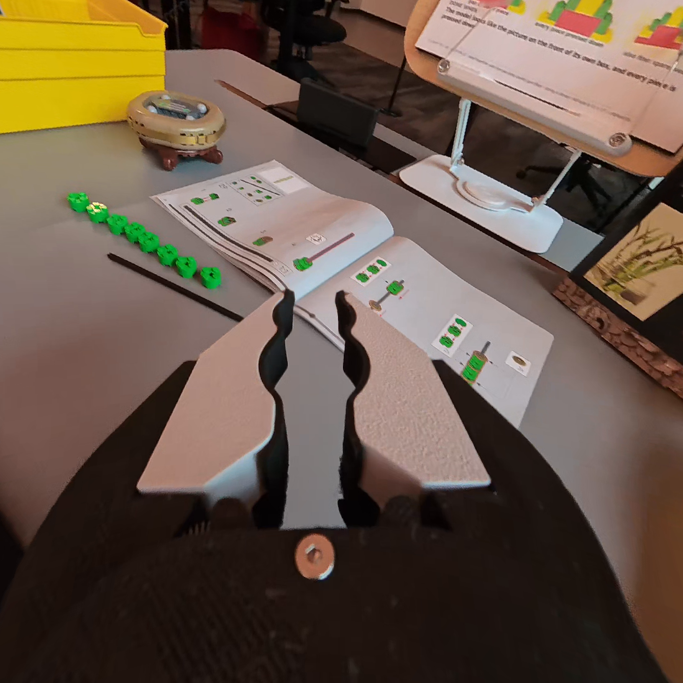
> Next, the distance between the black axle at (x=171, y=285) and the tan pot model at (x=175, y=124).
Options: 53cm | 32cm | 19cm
19cm
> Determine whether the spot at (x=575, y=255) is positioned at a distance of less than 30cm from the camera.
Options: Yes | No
No
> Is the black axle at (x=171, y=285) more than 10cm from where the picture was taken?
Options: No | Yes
Yes
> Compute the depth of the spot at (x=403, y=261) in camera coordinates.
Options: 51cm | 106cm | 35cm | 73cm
35cm
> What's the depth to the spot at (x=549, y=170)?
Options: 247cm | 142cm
247cm
